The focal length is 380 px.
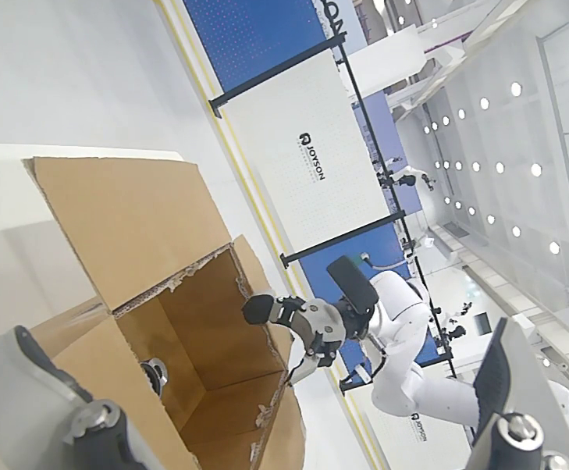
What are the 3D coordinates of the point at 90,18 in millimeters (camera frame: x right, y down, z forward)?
(-984, -1096, 2156)

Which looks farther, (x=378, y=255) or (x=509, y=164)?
(x=509, y=164)

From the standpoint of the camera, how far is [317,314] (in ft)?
1.64

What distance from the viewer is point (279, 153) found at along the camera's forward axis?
3296mm

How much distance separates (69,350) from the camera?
0.24m

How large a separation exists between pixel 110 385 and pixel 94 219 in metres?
0.13

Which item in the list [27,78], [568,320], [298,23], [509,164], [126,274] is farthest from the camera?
[509,164]

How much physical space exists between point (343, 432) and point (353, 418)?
304 millimetres

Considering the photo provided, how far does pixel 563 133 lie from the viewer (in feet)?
17.79

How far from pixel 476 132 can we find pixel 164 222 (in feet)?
26.60

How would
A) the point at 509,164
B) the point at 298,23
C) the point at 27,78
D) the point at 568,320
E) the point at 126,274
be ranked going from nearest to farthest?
the point at 126,274, the point at 27,78, the point at 298,23, the point at 568,320, the point at 509,164

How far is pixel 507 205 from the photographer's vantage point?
7101 millimetres

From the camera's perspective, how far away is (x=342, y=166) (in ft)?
10.46

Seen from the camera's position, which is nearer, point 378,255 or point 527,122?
point 378,255

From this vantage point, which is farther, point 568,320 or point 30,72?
point 568,320

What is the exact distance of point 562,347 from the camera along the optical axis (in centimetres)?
550.4

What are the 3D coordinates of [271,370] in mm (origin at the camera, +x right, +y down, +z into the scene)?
(-24, 227, 611)

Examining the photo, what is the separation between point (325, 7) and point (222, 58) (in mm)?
875

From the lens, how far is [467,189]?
7478mm

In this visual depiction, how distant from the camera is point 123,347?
28.8 centimetres

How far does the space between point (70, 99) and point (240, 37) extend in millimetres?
1846

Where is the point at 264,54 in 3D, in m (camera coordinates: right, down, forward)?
(-0.142, -1.379, 3.186)

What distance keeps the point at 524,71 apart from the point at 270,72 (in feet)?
16.03
